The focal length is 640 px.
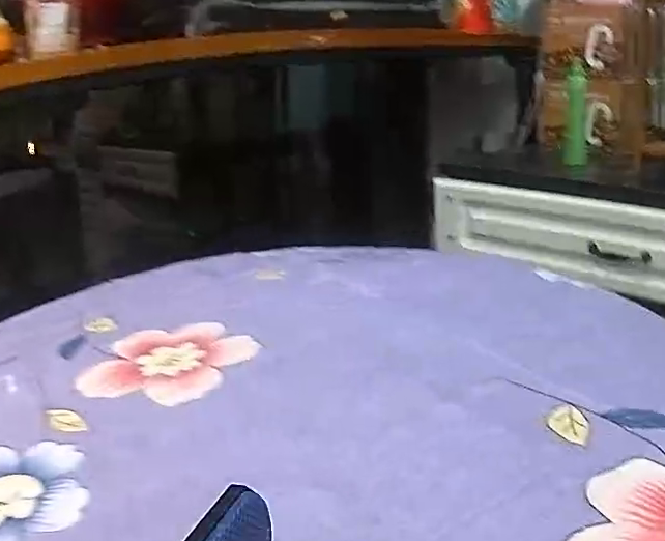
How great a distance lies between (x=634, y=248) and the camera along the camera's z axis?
91.8 centimetres

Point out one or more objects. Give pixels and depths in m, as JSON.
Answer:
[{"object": "cloth", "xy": [369, 439], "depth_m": 0.403}]

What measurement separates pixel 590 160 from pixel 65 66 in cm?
93.6

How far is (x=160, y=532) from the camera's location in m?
0.338

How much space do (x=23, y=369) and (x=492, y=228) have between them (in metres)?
0.835

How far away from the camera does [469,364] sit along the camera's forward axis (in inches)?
19.12

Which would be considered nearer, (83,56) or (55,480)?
(55,480)

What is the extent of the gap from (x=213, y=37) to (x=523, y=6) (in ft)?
2.600

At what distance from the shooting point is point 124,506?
0.363m

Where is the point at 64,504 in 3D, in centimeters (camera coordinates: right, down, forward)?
(-18.3, 14.1, 36.8)

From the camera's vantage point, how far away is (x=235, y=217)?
1.899 metres

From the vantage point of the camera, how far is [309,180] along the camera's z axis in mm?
1943

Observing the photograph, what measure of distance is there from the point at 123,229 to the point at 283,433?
2094 millimetres

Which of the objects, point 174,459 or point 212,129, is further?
point 212,129

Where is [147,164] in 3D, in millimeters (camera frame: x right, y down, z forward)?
(-666, -366, 2160)

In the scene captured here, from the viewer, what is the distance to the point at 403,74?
5.470 ft

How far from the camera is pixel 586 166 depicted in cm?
107.9

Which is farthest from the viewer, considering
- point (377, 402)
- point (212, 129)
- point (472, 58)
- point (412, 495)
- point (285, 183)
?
point (212, 129)
